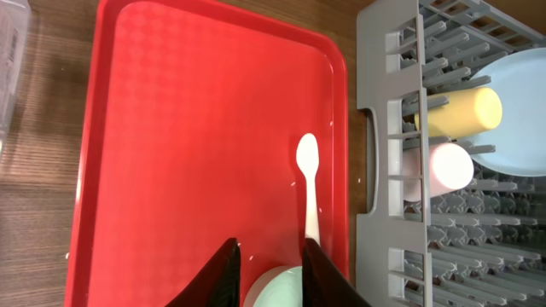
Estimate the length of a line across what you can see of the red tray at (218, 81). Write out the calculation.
Actual size ≈ 29.8 cm
Edges: (82, 153), (346, 153)
Size in the image = 346 - 82 = 264 px
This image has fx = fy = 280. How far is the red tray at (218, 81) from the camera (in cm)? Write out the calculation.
Distance = focal length × actual size / size in the image = 280 × 29.8 / 264 = 31.6 cm
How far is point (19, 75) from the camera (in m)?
0.24
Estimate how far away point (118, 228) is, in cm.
26.2
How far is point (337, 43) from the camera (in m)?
0.41
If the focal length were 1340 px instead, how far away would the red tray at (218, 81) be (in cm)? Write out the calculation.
Distance = focal length × actual size / size in the image = 1340 × 29.8 / 264 = 151.3 cm
